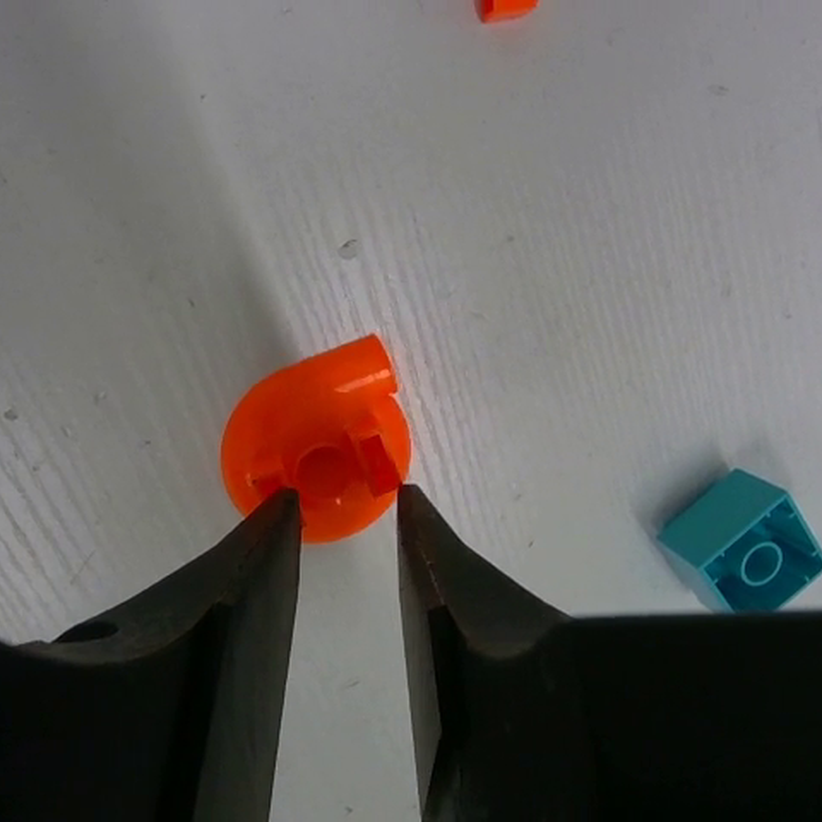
Could you tell me how far apart the teal brick at pixel (744, 542) and the orange round lego at pixel (317, 435) really are (inches)? Round it. Number only.
=> 5
i need the depth for the teal brick
[inches] Round it. Number only.
=> 7
Compute the depth of the orange round lego in camera coordinates. [inches] Round it. Number only.
=> 6
Am I right that the teal brick is wider than 0.9 inches? True or false?
=> True.
